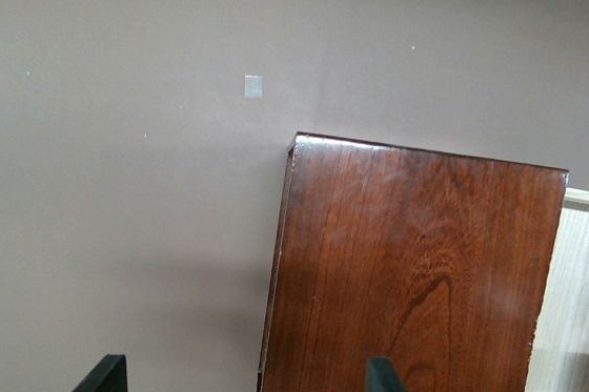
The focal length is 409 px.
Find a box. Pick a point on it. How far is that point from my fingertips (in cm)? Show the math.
Where the fingertips would meet: at (245, 368), depth ≈ 16.4 cm
Box: at (405, 294), depth ≈ 38.5 cm
Ahead = object depth − fingertip depth = 38.5 − 16.4 = 22.1 cm
Right of the fingertips ≈ 13.7 cm
Down from the fingertips ≈ 1.3 cm
Distance = √(ahead² + right² + down²) = √(22.1² + 13.7² + 1.3²) = 26.0 cm
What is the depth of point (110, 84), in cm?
56.7
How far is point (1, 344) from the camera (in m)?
0.60
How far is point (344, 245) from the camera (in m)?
0.38
